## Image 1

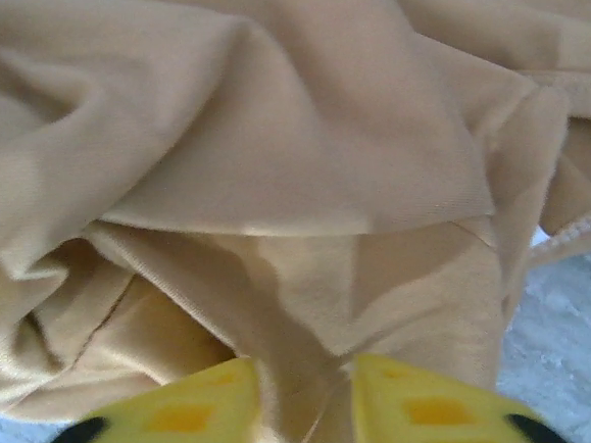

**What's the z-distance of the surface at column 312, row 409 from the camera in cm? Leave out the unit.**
9.6

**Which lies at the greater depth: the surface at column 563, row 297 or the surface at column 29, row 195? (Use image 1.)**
surface at column 563, row 297

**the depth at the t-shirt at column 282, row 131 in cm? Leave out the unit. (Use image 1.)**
7.9

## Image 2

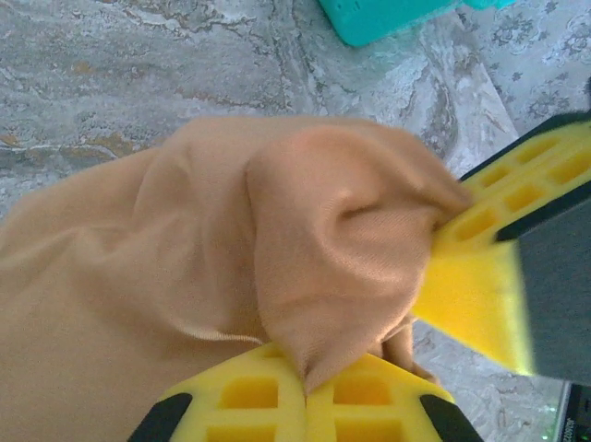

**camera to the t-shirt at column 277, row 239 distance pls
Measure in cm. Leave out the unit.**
8.1

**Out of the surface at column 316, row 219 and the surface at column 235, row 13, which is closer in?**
surface at column 316, row 219

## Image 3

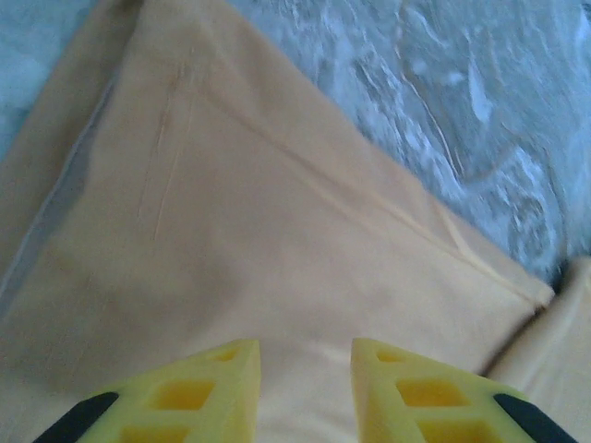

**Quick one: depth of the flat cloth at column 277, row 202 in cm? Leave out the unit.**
11.5

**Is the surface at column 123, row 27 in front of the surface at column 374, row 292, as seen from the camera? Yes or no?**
yes

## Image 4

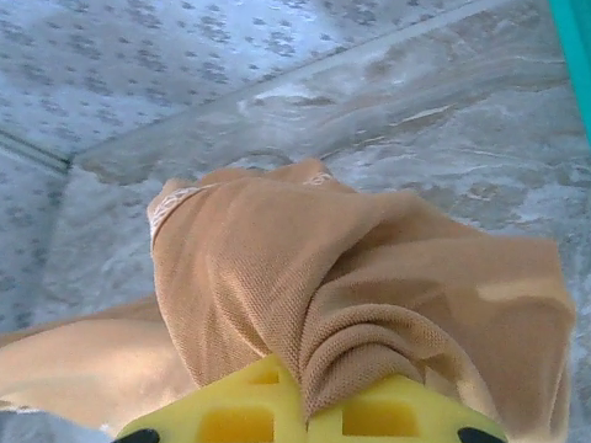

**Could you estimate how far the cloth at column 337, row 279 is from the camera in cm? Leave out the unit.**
8.9

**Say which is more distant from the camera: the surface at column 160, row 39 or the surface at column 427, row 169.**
surface at column 160, row 39

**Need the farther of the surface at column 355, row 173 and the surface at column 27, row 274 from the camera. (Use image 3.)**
surface at column 355, row 173

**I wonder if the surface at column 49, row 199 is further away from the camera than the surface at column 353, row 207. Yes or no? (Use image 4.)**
yes

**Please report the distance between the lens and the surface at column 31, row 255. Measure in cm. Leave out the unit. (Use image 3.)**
8.1

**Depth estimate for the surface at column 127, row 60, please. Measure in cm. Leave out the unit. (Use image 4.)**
65.7

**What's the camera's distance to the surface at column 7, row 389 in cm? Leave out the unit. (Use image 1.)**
7.9

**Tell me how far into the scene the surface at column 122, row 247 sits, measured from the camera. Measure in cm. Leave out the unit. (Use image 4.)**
71.1

